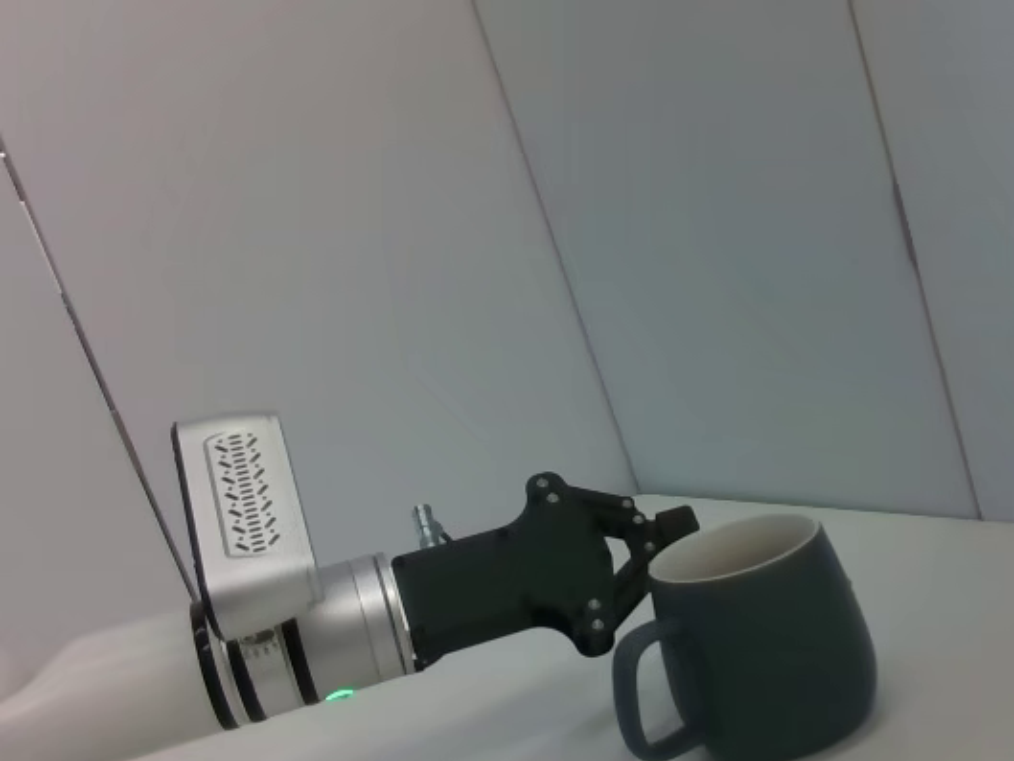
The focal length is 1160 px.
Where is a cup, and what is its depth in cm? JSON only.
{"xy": [760, 631], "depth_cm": 46.6}
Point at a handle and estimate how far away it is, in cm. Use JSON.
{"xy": [627, 698], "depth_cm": 47.7}
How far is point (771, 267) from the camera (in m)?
0.748
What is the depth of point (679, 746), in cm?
48.9
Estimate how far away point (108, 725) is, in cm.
44.3
